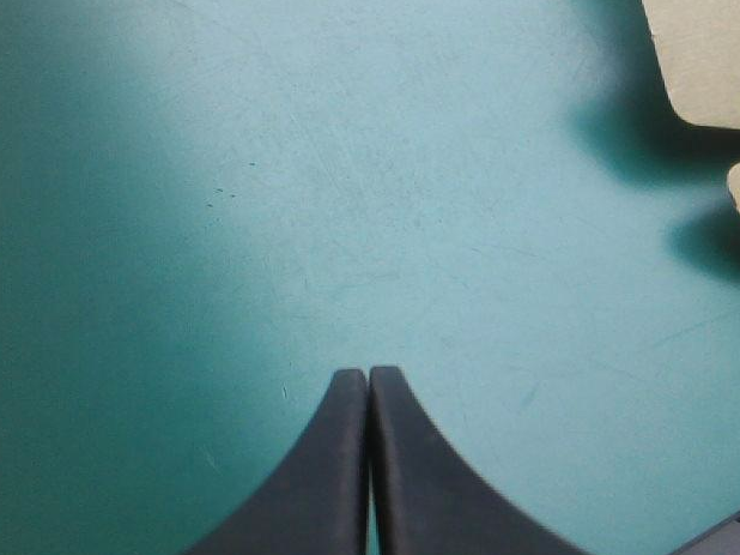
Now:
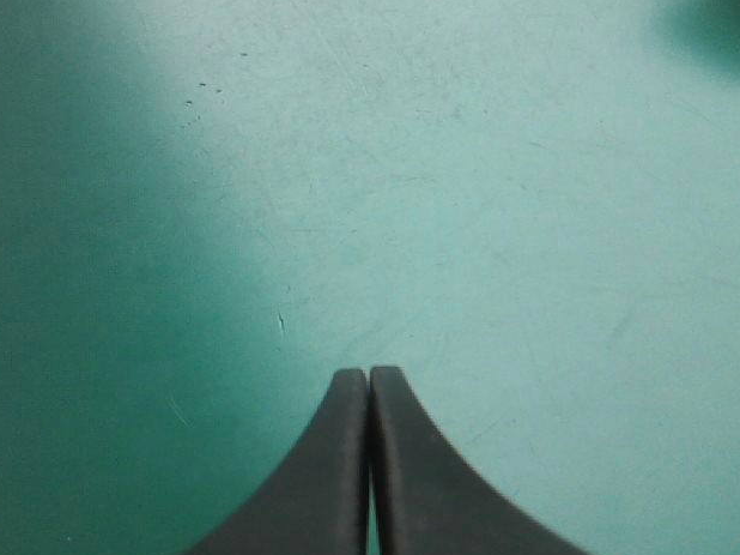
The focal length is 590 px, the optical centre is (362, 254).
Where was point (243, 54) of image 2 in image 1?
[251, 164]
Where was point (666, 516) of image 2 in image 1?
hidden
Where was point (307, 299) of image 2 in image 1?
[303, 373]
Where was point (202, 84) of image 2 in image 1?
[220, 190]
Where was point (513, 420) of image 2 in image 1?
hidden
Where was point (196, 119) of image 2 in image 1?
[215, 220]
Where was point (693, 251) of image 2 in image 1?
[584, 340]
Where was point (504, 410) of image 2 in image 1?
hidden
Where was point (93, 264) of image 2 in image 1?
[140, 342]
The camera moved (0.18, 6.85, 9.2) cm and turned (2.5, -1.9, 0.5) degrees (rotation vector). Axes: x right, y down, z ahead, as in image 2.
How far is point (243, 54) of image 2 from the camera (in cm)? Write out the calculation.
Match in image 1: (251, 164)
Lens distortion: small
Corrected for the turn = (251, 164) rotated by (-2.5, 1.9, -0.5) degrees = (271, 191)
Shift in y = 191 - 54 = 137 px
Pixels from centre = 191 - 254 = -63 px
Depth = (focal length * move down - pixels from centre * move ahead) / shift = (590 * 6.85 - (-63) * 9.2) / 137 = (4041.5 - (-579.6)) / 137 = 4621.1 / 137 = 33.7 cm
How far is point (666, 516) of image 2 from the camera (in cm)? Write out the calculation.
Match in image 1: hidden, so can't triangulate
Estimated depth: about 21.9 cm
